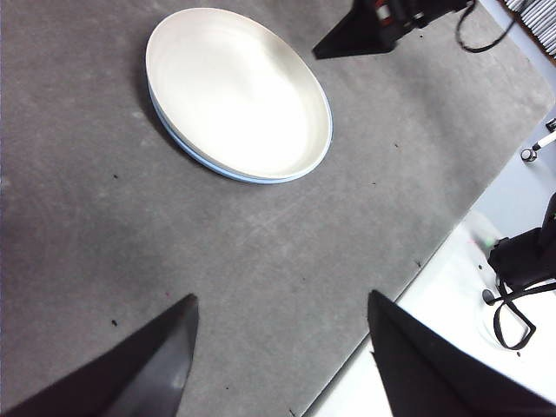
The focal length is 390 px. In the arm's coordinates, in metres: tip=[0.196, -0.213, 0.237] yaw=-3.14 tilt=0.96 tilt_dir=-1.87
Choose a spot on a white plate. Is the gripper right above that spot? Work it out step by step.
White plate: pixel (234, 91)
Where the gripper would land: (174, 386)
Offset right in the picture ≈ 0.021 m
Offset up in the picture ≈ 0.297 m
Picture right, in the arm's axes = (cos(yaw), sin(yaw)) = (cos(-3.14), sin(-3.14)) = (-1.000, -0.002)
Picture up, in the arm's axes = (-sin(yaw), cos(yaw)) = (0.002, -1.000)
Move = offset right × picture right + offset up × picture up = 0.021 × (-1.000, -0.002) + 0.297 × (0.002, -1.000) = (-0.020, -0.297) m
Target = tip + move = (0.196, -0.213) + (-0.020, -0.297) = (0.176, -0.510) m
Length of the move = √((-0.020)² + (-0.297)²) = 0.298 m
Lined up (within 0.02 m)? 0.298 ≥ 0.02, so no
